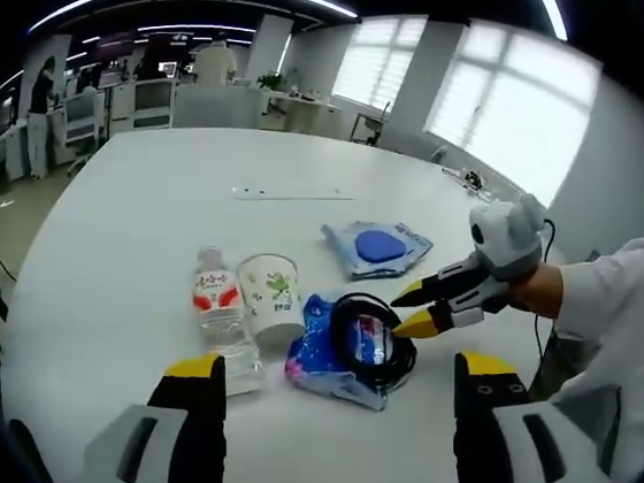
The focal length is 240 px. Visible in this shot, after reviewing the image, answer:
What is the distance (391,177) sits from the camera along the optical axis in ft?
2.856

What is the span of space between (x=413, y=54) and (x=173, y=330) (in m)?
3.747

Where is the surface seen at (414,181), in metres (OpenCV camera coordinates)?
(0.381, -0.255, 0.937)

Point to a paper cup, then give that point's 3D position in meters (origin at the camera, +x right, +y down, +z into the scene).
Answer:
[269, 296], at (-0.051, 0.052, 0.226)

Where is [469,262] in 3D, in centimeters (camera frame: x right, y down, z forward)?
(17.6, 2.4, 25.1)

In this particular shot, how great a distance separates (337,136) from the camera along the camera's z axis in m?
3.477

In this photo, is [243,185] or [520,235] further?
[243,185]

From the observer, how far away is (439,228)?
24.56 inches

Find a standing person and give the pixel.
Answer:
[40, 105]

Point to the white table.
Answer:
(127, 207)

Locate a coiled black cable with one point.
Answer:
(368,337)

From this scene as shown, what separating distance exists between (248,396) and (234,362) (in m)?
0.043

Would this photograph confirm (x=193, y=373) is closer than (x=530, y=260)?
Yes

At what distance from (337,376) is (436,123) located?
9.934 feet

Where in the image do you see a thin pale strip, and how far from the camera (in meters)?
(292, 193), 0.533 meters

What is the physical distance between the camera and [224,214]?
40.7 centimetres

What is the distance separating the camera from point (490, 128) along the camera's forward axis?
187.0 centimetres

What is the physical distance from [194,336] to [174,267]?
0.110 m

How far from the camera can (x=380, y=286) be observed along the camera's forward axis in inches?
14.38

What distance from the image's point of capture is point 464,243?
1.964ft

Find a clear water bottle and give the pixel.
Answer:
(221,314)

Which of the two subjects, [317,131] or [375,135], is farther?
[317,131]

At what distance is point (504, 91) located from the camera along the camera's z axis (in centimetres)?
160.8
